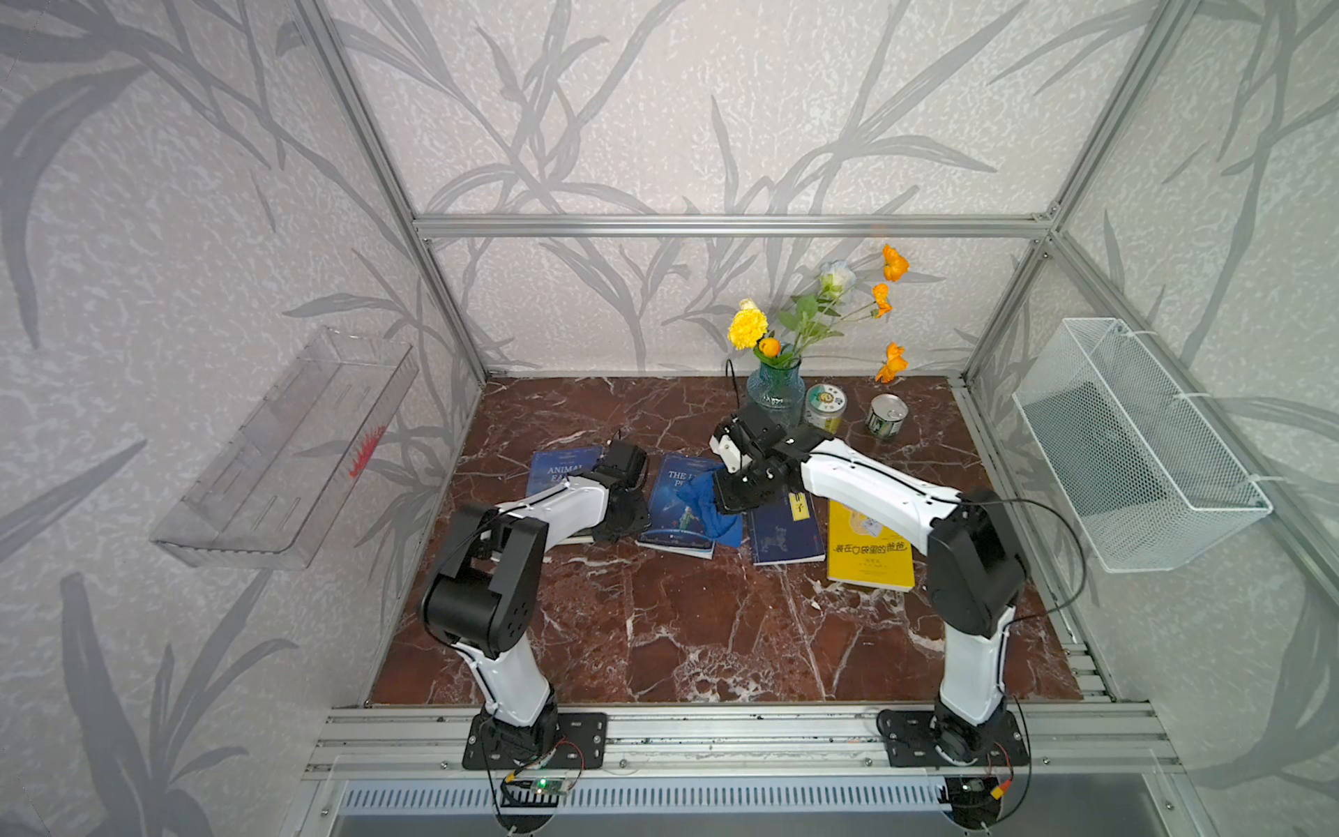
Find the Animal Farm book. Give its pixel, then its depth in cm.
(547, 468), 105.5 cm
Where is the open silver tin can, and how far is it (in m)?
(887, 414), 1.088 m
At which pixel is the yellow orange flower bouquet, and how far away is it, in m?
(897, 362), 0.918 m
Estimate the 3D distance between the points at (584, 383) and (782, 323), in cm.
50.2
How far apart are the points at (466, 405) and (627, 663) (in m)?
0.734
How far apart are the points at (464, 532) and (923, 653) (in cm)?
73.0
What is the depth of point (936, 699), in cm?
67.3
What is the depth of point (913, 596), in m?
0.891
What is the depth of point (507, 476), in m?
1.057
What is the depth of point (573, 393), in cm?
120.8
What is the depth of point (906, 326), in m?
1.182
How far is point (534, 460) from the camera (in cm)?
106.6
